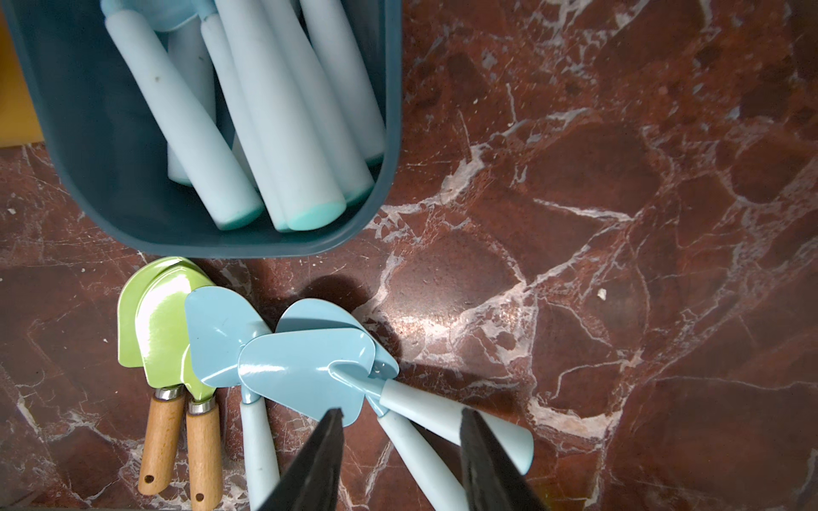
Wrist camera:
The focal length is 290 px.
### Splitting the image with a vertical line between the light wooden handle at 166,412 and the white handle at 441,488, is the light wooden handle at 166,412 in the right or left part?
left

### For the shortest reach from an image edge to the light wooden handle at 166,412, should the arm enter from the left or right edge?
left

